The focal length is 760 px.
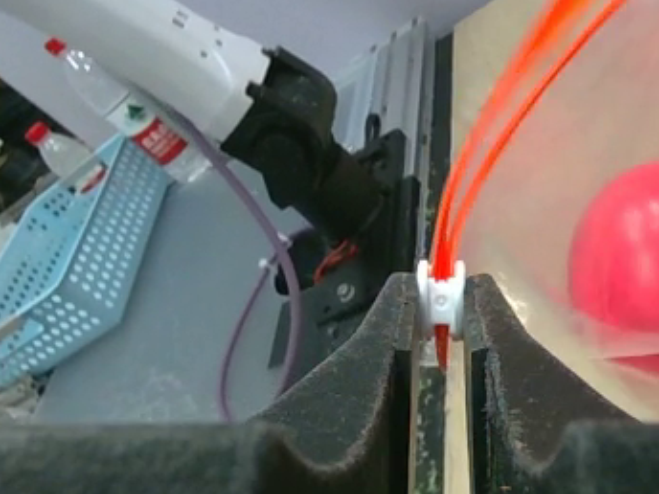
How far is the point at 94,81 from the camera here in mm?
960

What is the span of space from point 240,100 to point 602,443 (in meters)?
0.51

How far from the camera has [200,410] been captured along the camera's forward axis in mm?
634

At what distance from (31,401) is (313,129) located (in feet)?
1.80

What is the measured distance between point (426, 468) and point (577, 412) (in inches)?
14.48

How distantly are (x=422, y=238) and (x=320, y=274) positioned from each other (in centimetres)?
9.2

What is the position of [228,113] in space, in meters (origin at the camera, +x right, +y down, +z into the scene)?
(-0.068, -0.092, 0.528)

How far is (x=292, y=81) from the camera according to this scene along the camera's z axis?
0.55 metres

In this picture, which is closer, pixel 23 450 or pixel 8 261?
pixel 23 450

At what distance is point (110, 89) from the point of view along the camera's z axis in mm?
960

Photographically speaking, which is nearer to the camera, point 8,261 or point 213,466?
point 213,466

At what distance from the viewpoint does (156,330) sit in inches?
31.20

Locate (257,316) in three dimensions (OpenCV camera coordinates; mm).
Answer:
(-59, 59, 661)

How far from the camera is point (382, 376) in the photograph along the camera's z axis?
9.2 cm

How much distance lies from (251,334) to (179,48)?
9.93 inches

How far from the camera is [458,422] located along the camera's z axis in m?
0.08

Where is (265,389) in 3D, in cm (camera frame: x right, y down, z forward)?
(-4.6, 10.7, 58.8)

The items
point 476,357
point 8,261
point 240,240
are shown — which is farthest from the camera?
point 8,261

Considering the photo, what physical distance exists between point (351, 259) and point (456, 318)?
0.48 m

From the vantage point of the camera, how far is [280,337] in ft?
2.00

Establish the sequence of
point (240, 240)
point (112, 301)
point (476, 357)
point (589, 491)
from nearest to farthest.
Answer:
point (589, 491)
point (476, 357)
point (240, 240)
point (112, 301)

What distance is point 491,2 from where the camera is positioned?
736 millimetres

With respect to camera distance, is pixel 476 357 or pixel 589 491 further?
pixel 476 357
